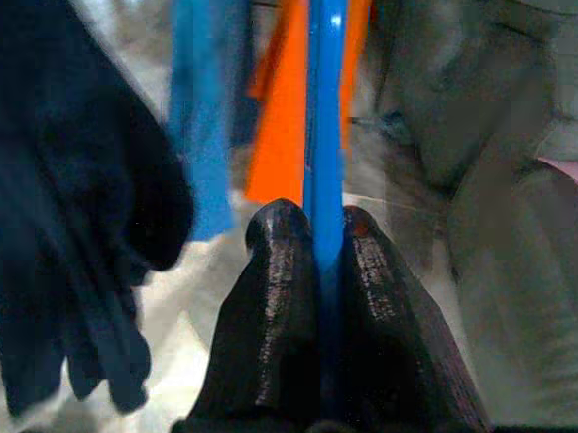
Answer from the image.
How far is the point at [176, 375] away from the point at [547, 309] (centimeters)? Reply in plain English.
The distance from the point at [176, 375] to the point at [547, 309] is 62.6 cm.
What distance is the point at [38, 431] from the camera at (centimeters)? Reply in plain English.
From the lens, the point at [38, 431] is about 66.7 cm away.
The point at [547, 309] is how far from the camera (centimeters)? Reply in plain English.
The estimated depth of the point at [547, 309] from the camera is 56.1 cm.
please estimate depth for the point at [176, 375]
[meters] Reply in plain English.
The distance from the camera to the point at [176, 375] is 0.747 m.
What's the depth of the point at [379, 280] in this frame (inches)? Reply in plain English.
The z-distance from the camera to the point at [379, 280] is 2.6 in.
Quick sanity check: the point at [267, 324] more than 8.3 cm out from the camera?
No.
